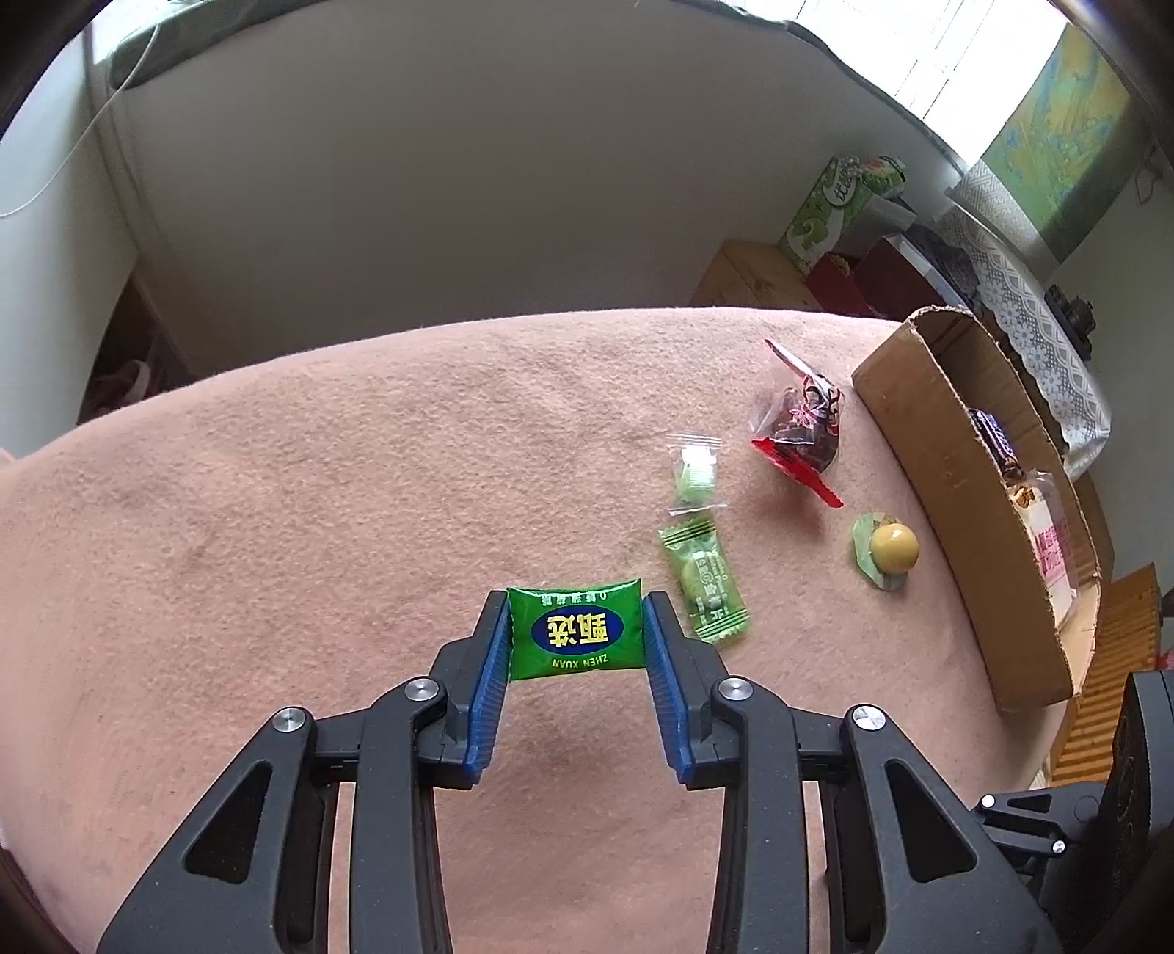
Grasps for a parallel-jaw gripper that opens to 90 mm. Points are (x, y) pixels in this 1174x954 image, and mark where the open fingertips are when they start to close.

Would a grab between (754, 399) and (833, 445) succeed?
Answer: Yes

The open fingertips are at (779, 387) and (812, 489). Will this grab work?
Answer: No

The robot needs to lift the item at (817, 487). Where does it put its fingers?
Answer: [[748, 407], [838, 462]]

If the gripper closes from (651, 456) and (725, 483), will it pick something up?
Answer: Yes

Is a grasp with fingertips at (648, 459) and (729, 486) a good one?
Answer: Yes

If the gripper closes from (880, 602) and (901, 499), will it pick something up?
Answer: No

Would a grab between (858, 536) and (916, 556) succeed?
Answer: Yes

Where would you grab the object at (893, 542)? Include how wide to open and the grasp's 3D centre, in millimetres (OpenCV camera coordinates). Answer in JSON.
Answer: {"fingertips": [[865, 506], [911, 595]], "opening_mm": 56, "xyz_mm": [163, 33, 193]}

